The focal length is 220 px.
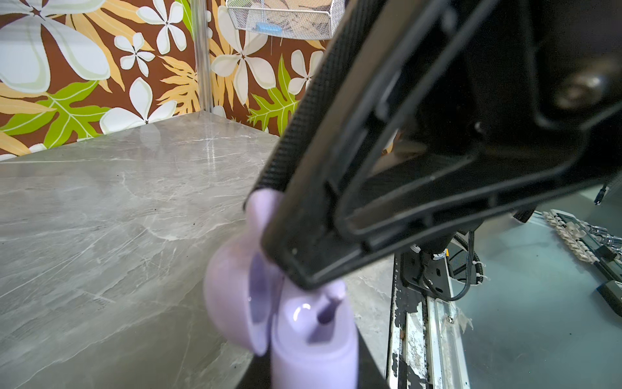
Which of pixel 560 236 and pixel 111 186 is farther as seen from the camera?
pixel 560 236

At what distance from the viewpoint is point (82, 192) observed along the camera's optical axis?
37.1 centimetres

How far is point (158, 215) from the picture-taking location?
360 mm

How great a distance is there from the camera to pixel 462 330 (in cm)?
29.4

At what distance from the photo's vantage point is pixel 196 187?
1.423 ft

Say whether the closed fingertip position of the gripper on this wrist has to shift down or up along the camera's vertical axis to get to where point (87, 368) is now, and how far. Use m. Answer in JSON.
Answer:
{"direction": "down", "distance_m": 0.102}

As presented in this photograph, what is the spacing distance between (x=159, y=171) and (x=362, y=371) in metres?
0.515

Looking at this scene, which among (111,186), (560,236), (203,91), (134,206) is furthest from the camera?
(203,91)

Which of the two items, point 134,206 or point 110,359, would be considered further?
point 134,206

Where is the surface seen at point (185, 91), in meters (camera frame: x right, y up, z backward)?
(-0.422, 0.319, -0.741)

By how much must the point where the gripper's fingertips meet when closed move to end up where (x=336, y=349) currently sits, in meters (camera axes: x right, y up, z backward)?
(0.006, 0.015, 0.042)

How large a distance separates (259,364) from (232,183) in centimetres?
43.6

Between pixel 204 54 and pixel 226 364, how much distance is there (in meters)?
0.834

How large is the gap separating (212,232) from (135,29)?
56.7cm

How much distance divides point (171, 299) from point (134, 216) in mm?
166

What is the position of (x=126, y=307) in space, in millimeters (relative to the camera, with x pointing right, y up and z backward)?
(-207, -121, -247)

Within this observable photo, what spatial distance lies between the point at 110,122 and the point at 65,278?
46.5 cm

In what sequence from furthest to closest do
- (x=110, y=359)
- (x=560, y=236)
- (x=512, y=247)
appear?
(x=560, y=236) → (x=512, y=247) → (x=110, y=359)

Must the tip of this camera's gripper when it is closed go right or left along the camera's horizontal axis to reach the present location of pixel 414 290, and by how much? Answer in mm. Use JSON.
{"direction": "right", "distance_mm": 160}

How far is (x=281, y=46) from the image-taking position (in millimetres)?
640

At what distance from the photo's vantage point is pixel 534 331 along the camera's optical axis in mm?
312

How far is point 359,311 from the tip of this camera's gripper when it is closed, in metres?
0.232

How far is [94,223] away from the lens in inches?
12.81

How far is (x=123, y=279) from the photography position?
10.59 inches

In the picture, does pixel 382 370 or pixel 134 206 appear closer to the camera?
pixel 382 370

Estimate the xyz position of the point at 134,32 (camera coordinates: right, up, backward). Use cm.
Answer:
(-44.4, 37.9, -55.2)

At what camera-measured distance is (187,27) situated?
2.213ft
